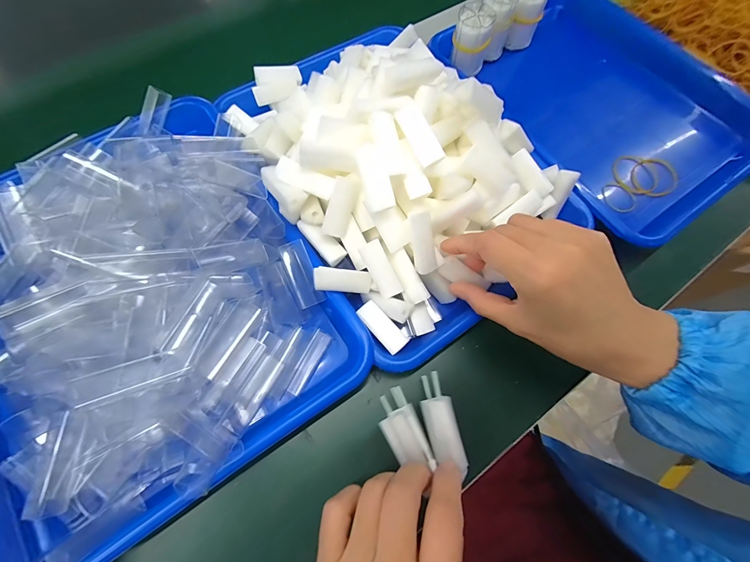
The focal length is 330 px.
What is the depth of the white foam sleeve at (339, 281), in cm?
26.3
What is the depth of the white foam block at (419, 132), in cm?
24.5
